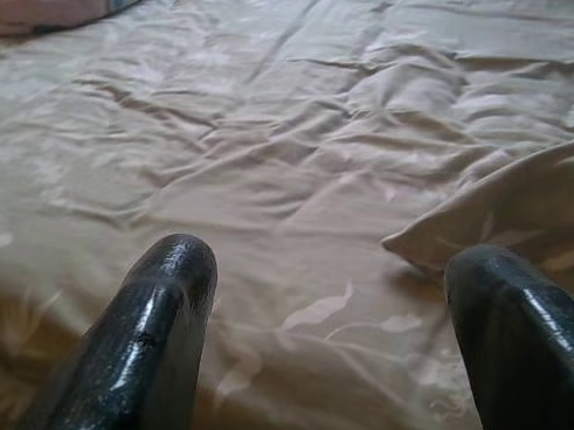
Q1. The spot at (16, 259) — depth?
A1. about 16.9 inches

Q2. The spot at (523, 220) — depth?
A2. about 14.2 inches

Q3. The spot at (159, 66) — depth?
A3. about 29.4 inches

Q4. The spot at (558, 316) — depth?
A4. about 2.6 inches

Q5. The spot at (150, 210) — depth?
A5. about 18.7 inches

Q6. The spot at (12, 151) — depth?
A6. about 22.3 inches

